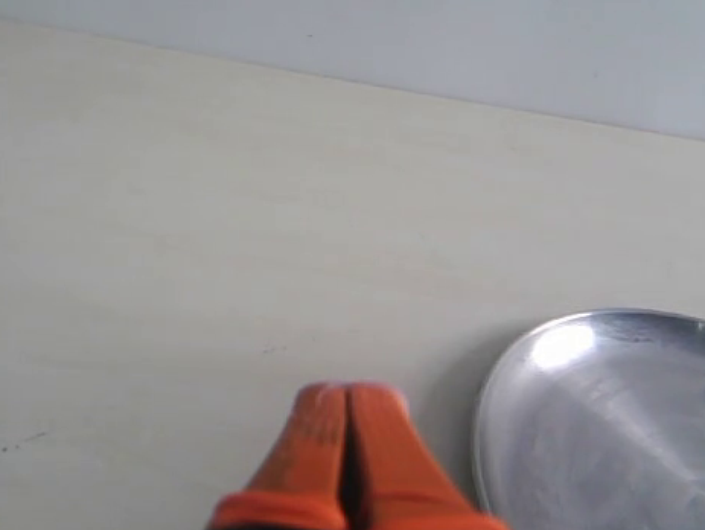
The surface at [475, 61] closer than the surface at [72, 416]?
no
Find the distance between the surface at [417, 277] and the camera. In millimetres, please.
453
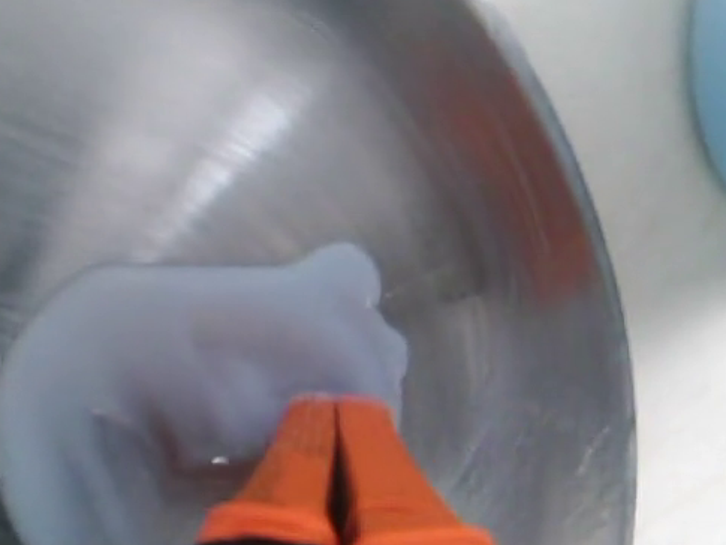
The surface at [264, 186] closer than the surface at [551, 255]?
yes
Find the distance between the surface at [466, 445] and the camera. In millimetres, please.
136
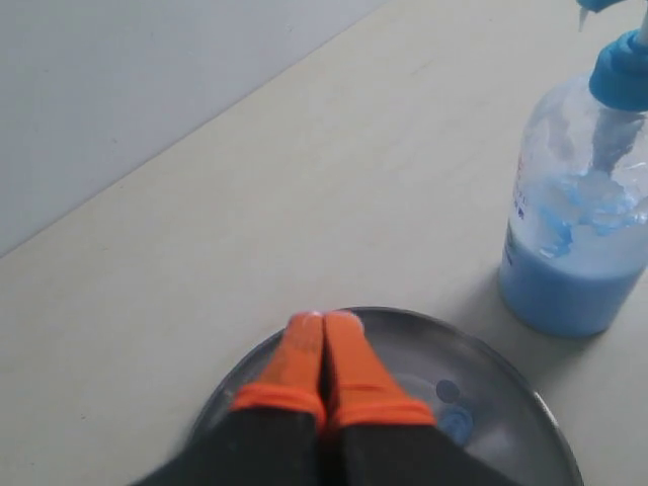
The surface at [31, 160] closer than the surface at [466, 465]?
no
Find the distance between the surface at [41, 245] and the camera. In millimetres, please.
531
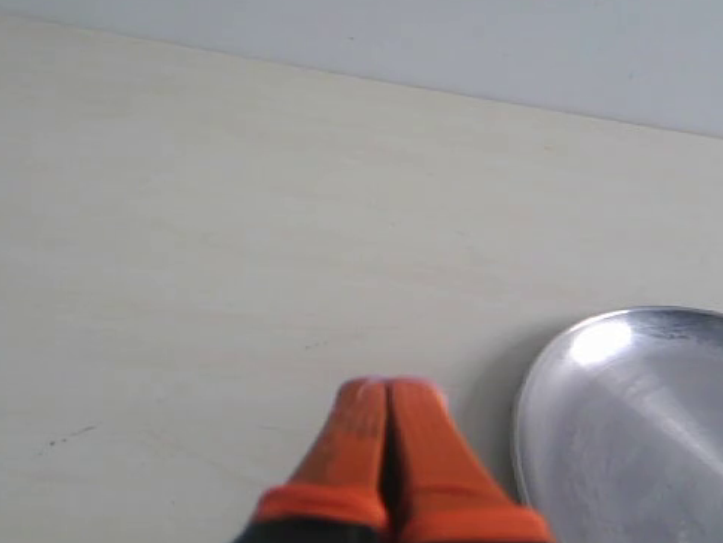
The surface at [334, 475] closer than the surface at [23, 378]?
yes
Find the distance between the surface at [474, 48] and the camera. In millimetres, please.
638
